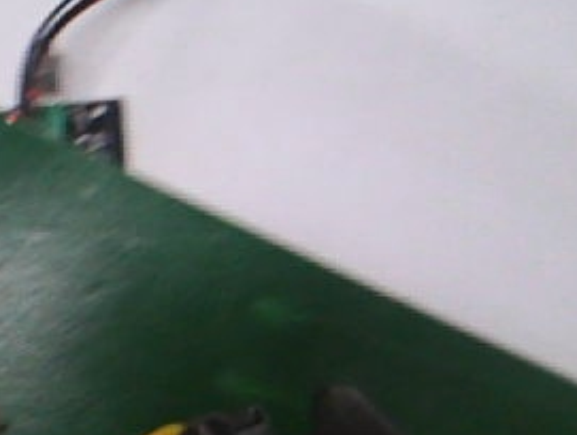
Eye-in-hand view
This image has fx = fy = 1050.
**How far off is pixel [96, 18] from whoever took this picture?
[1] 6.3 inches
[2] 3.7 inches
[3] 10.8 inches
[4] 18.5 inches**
[3] 10.8 inches

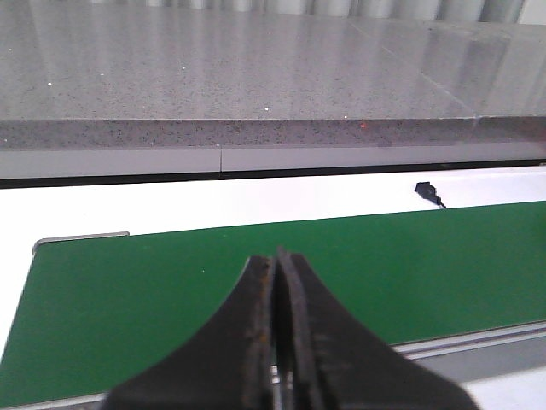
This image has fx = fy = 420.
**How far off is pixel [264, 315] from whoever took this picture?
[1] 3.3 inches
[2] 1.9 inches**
[1] 3.3 inches

